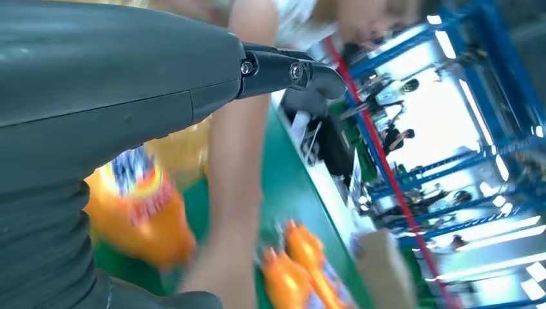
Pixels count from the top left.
Q1. How far from the camera would you say the spot at (192, 215) is? (Unit: centimetres)
A1. 38.6 centimetres.

